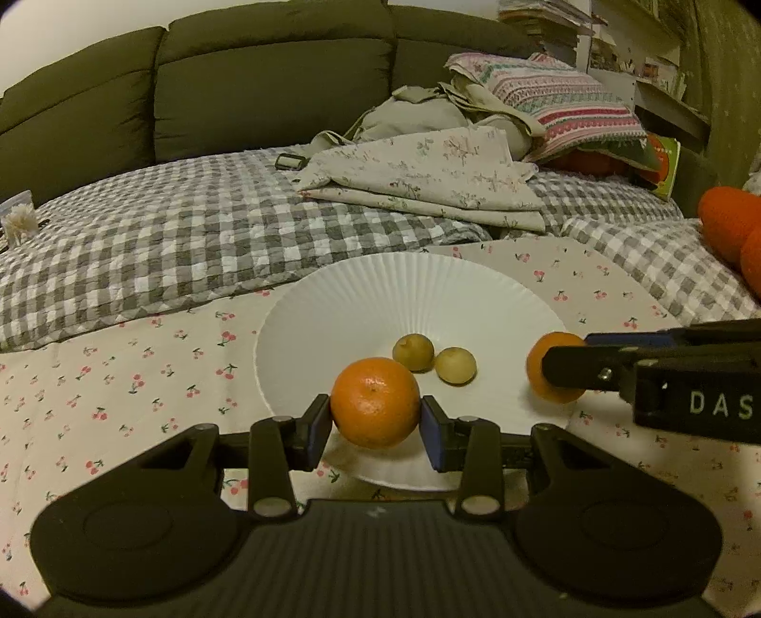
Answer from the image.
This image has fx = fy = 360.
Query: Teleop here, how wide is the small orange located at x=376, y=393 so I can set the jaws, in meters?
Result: 0.036
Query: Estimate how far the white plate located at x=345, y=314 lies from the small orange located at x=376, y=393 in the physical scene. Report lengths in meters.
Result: 0.141
